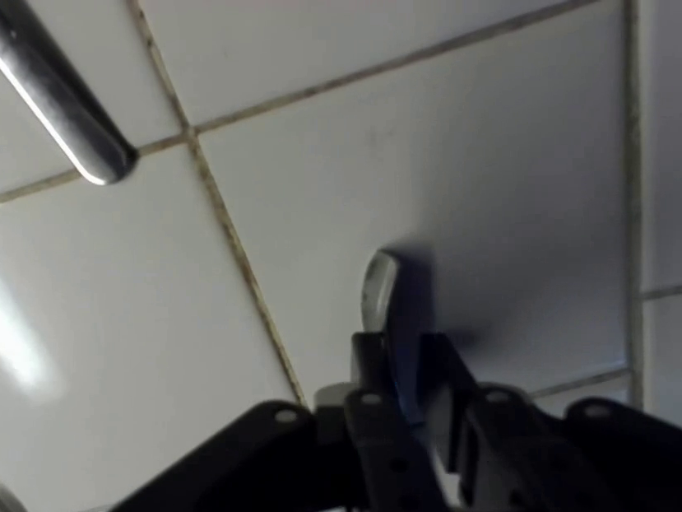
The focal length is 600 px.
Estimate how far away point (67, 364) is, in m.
0.178
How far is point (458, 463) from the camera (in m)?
0.138
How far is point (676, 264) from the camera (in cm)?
16.7
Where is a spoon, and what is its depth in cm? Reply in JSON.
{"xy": [72, 107], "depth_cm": 13.9}
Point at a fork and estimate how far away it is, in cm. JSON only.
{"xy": [378, 287], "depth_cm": 16.4}
